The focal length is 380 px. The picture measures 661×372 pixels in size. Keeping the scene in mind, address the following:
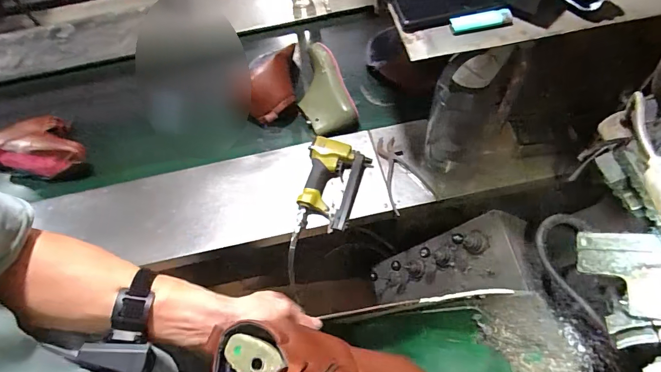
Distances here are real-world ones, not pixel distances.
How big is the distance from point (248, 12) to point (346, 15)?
0.31 meters

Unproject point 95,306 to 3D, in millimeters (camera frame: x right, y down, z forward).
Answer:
(-243, 124, 393)

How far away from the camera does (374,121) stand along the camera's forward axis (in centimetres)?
107.5

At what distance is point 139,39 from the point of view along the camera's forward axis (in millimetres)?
1242

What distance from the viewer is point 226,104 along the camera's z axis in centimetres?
123.2

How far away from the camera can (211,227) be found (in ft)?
2.67

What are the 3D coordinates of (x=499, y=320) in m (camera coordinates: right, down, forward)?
(0.270, 0.214, 0.607)

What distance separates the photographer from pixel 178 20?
49.18 inches

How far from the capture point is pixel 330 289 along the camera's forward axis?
2.905ft

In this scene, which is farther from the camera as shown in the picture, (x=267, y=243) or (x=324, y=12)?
(x=324, y=12)

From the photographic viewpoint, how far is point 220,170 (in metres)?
0.91

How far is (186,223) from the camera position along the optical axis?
0.81 m

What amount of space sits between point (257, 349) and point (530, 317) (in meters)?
0.43

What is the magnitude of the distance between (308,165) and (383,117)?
0.31 m

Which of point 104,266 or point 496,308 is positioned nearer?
point 104,266

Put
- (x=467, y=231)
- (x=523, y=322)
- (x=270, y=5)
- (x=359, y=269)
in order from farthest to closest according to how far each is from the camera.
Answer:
(x=270, y=5), (x=359, y=269), (x=467, y=231), (x=523, y=322)

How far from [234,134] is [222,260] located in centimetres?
52.4

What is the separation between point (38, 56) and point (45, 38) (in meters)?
0.07

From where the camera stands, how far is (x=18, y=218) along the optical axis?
37.1 cm

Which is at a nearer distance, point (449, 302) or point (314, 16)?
point (449, 302)

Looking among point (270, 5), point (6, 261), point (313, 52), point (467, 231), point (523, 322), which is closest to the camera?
point (6, 261)

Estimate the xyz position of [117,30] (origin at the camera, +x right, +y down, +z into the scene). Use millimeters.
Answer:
(-697, -508, 1243)

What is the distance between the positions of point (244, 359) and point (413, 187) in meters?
0.57
